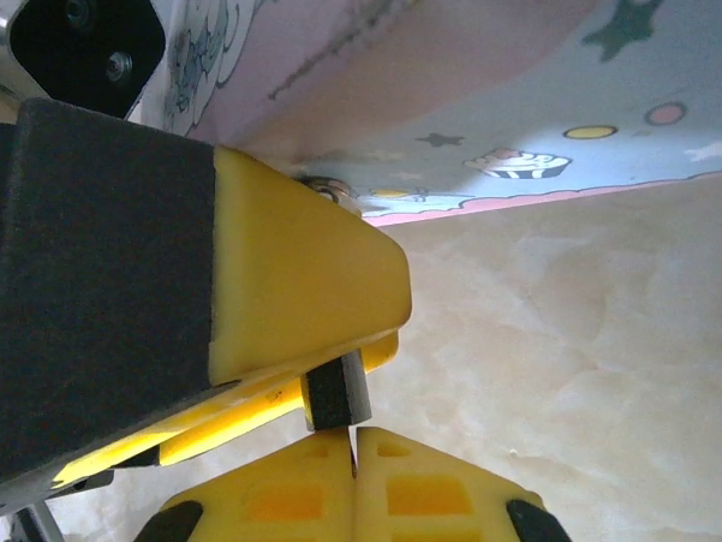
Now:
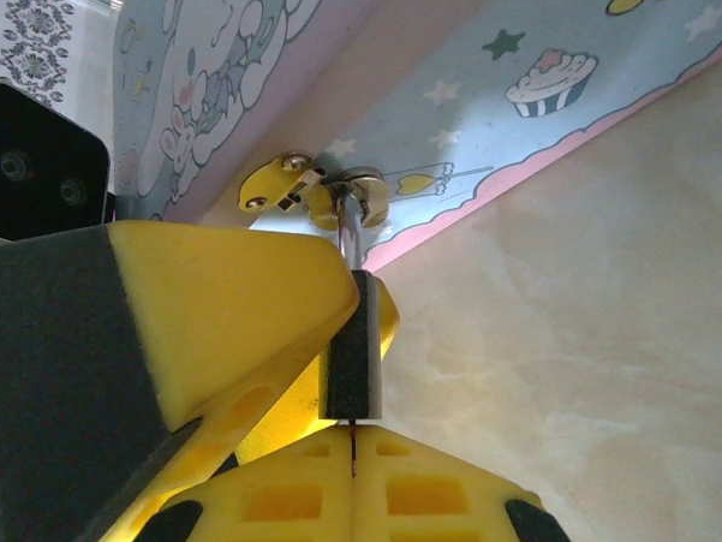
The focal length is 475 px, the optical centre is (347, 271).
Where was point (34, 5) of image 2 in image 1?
out of view
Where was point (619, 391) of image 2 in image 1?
[578, 215]
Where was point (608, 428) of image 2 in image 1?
[566, 244]
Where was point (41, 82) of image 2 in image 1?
out of view
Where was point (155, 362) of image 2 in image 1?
moved
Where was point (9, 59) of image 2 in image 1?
out of view
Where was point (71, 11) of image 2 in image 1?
out of view
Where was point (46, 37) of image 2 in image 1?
out of view
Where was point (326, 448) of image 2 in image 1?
on the gripper
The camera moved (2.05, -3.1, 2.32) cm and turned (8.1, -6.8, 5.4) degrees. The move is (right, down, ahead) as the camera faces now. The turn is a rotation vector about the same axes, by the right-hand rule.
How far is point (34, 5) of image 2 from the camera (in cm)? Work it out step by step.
In image 1: out of view, so can't triangulate
Depth ~ 59.9 cm
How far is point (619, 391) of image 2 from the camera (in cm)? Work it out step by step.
In image 1: (578, 215)
Lens distortion: small
With the camera's turn undone = (578, 215) rotated by (-8.1, 6.8, -5.4) degrees = (646, 255)
Disparity in y = 255 - 391 = -136 px
Pixels from centre = 255 - 271 = -16 px
Depth = (focal length * move down - pixels from centre * move ahead) / disparity = (475 * (-3.1) - (-16) * 2.32) / (-136) = (-1472.5 - (-37.12)) / (-136) = -1435.38 / (-136) = 10.6 cm
